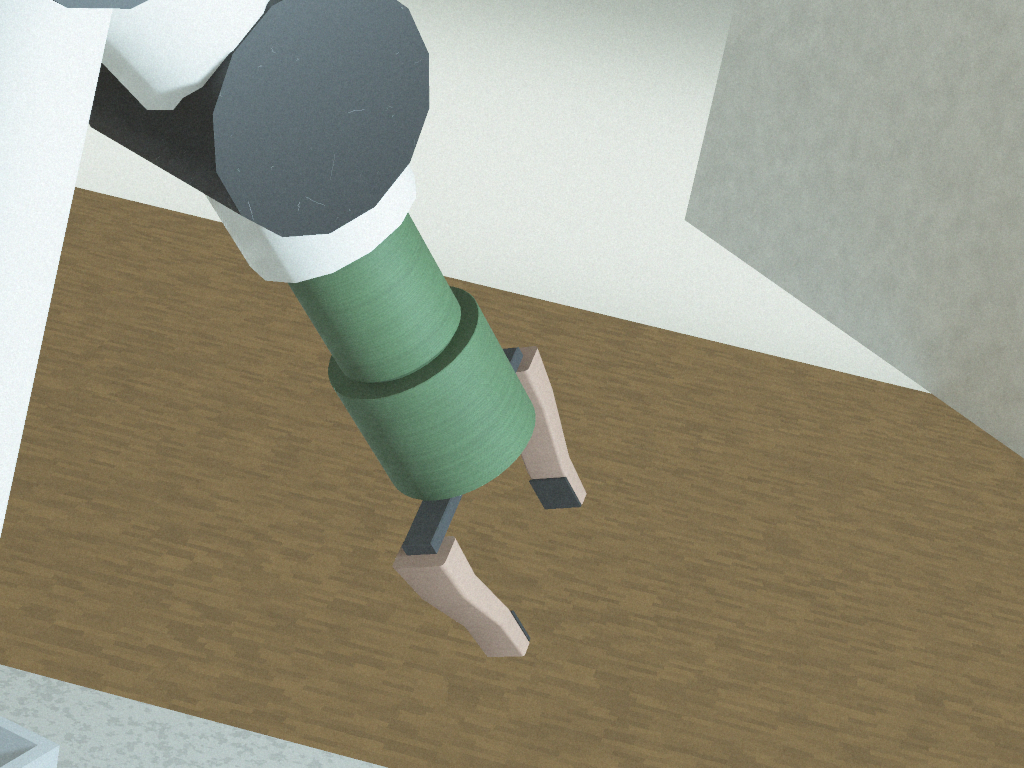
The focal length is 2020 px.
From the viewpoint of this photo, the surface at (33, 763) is 115 cm away.
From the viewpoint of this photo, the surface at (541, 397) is 86 cm away.
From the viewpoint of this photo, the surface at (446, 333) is 77 cm away.
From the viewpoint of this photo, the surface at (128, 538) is 367 cm away.
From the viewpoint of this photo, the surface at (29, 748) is 117 cm away.
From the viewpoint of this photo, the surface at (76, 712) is 134 cm away.
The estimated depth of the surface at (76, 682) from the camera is 318 cm.
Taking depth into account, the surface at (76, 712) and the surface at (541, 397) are 60 cm apart.
